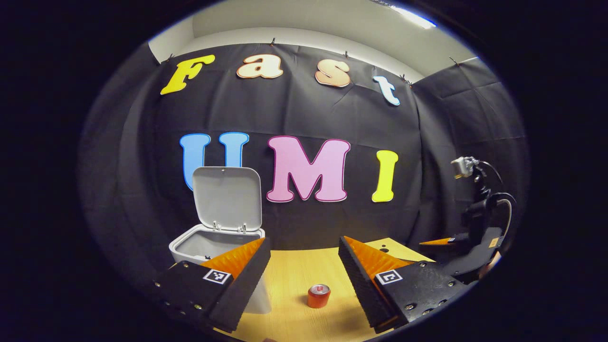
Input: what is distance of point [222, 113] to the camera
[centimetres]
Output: 56.0
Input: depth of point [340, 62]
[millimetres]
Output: 641
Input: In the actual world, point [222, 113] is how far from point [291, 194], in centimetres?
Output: 52.1
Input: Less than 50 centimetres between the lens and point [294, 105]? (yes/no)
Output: No
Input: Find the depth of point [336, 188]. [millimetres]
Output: 667
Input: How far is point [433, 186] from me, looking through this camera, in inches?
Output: 26.7
